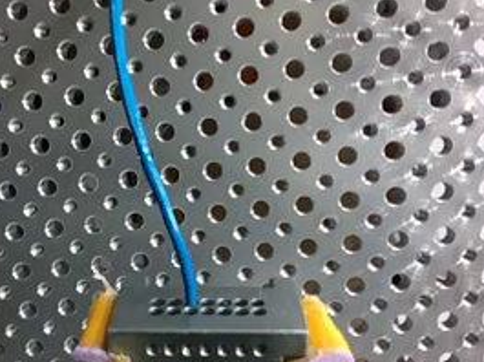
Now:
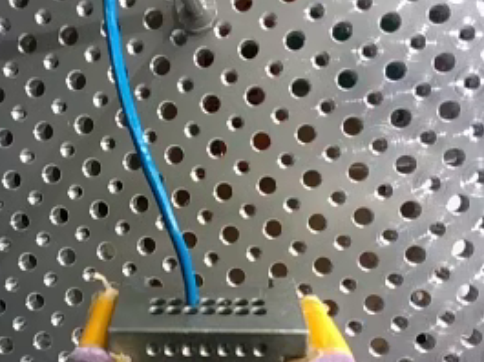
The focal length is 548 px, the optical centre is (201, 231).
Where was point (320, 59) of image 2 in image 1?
out of view
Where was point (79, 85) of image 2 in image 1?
out of view
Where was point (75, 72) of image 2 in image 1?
out of view
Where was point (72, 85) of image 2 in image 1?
out of view
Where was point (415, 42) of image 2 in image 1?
out of view
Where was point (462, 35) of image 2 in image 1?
out of view
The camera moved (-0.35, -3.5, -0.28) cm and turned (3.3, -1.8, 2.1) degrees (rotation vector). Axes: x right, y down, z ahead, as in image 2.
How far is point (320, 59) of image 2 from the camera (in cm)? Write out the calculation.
Same point in image 1: out of view, so can't triangulate
Depth by eye ≈ 24.0 cm
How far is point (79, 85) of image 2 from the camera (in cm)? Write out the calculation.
Same point in image 1: out of view, so can't triangulate
Depth by eye ≈ 25.5 cm
